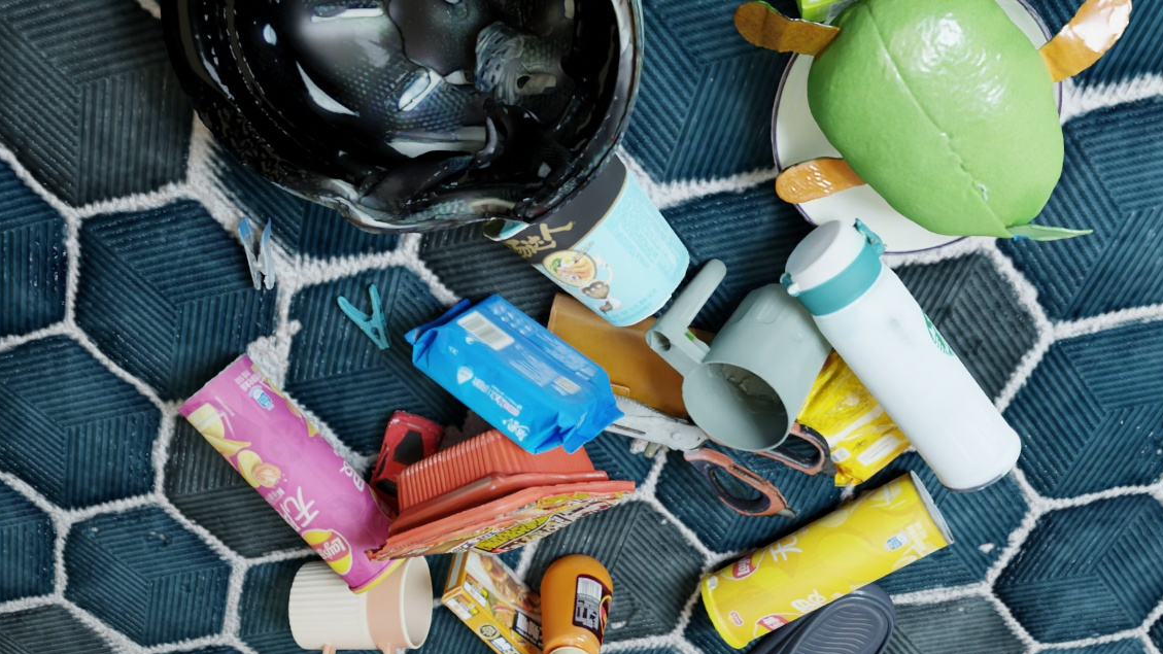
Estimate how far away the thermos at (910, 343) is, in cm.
68.2
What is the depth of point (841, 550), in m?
0.790
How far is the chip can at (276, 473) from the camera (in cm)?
77.9
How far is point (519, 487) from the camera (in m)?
0.712
